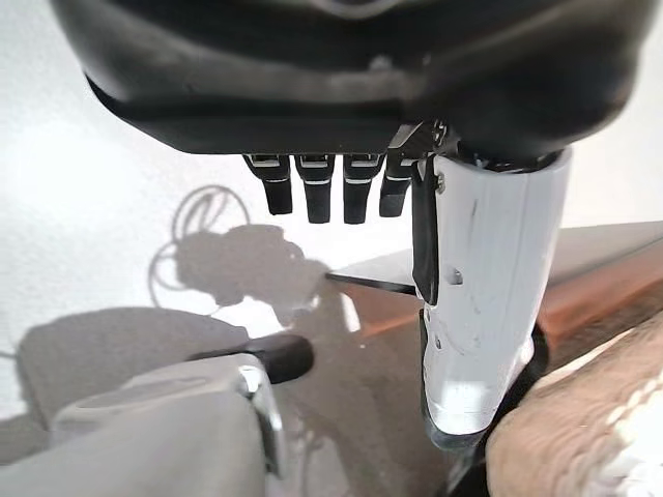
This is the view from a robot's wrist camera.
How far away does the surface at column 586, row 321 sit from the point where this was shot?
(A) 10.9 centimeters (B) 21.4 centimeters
(B)
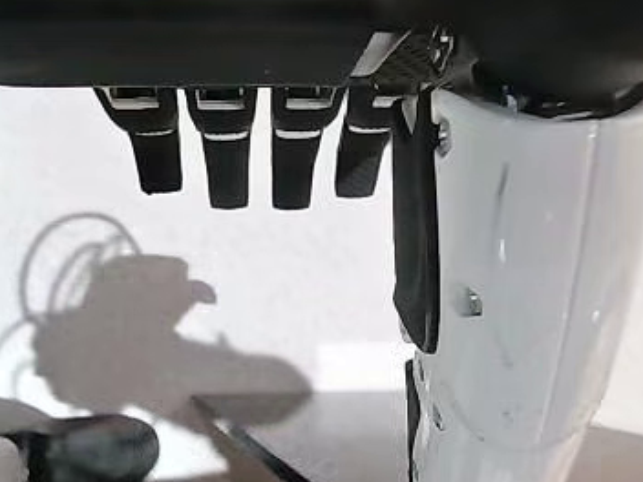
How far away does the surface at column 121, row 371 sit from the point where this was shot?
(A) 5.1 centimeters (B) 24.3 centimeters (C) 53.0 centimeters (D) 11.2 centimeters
(C)
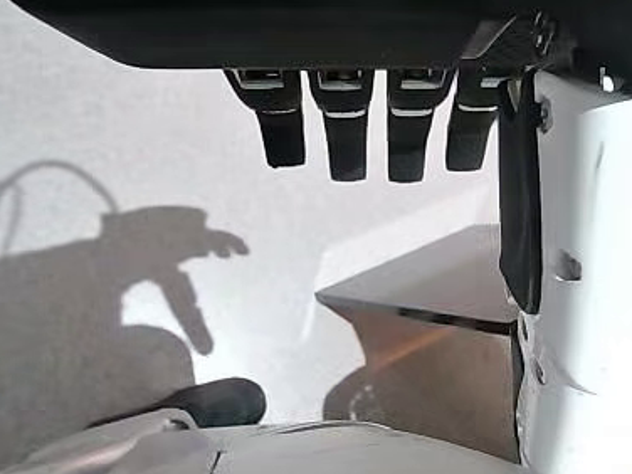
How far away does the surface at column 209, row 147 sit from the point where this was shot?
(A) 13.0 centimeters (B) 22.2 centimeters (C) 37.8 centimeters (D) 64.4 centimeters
(D)
